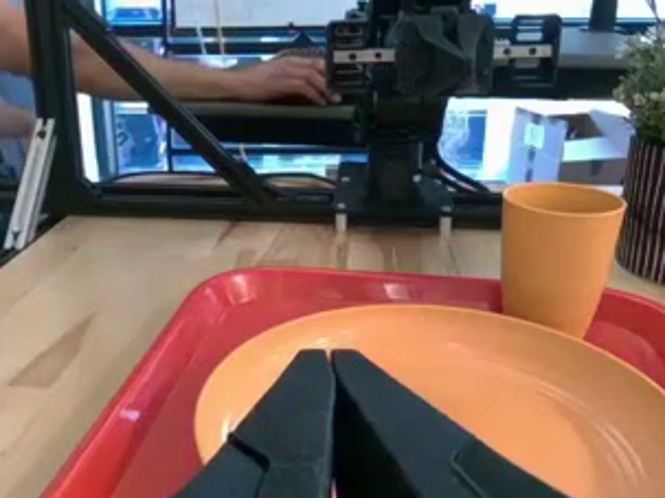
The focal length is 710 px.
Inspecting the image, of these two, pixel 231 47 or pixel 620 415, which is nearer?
pixel 620 415

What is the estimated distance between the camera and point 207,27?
322.4cm

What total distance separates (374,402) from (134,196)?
737 millimetres

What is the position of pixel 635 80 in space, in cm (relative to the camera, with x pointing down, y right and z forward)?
(-13.8, 24.6, 61.0)

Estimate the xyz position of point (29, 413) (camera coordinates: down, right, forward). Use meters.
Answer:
(0.099, -0.182, 0.410)

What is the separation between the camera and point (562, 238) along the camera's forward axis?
478 millimetres

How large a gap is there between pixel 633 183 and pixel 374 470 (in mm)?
627

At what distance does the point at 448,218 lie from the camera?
739 mm

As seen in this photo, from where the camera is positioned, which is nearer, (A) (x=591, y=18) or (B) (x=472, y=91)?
(B) (x=472, y=91)

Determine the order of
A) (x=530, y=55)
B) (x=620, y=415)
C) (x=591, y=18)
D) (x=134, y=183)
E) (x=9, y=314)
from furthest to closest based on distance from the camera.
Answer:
(x=591, y=18) > (x=134, y=183) > (x=530, y=55) > (x=9, y=314) > (x=620, y=415)

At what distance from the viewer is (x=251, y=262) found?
2.143ft

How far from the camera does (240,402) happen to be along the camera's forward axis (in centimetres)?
39.0

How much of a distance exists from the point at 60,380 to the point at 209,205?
34.8 cm

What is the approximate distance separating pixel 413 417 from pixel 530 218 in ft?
1.389

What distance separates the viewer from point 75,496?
32.3 cm

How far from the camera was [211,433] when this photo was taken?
0.343 m

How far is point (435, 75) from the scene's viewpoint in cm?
53.6

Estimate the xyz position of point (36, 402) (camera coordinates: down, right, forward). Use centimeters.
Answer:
(9.5, -18.4, 42.3)

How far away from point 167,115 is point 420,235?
0.955 ft

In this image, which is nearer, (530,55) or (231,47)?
(530,55)

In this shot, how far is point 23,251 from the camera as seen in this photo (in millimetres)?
658

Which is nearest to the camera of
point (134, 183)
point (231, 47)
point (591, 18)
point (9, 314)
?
point (9, 314)

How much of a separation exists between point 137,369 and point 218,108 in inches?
27.41
